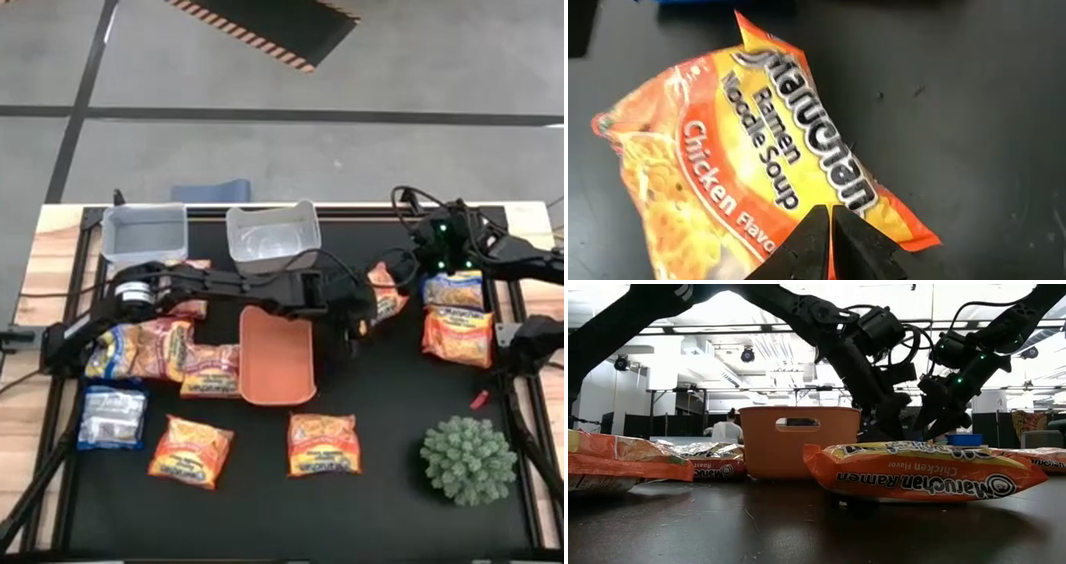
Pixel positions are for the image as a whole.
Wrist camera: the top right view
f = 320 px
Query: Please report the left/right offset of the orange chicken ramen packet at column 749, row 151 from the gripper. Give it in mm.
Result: left 31 millimetres
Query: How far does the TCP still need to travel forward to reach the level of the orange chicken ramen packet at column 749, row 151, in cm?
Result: 3 centimetres
